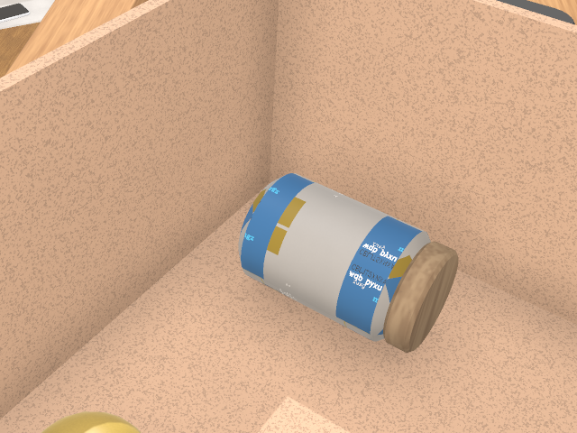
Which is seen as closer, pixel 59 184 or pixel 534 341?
pixel 59 184

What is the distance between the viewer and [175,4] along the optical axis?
37.4cm

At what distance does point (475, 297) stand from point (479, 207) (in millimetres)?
55

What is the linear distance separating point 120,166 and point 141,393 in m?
0.115

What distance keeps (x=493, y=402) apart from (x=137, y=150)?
22.2cm

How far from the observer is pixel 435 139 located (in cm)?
44.3

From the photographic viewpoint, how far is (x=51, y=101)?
1.083 ft

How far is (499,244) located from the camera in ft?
1.500

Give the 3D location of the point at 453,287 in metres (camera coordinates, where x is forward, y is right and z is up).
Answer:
(0.474, 0.098, -0.042)

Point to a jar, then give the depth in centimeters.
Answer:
[347, 261], 40.5 centimeters

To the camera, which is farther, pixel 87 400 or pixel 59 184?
pixel 87 400

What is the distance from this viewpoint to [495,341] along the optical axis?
0.444 m

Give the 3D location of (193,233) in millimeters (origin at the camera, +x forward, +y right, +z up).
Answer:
(478, -57, -10)

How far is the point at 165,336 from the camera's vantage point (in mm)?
434

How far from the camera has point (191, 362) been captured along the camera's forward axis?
0.421m

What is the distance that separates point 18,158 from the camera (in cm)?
32.7

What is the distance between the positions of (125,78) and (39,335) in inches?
5.16
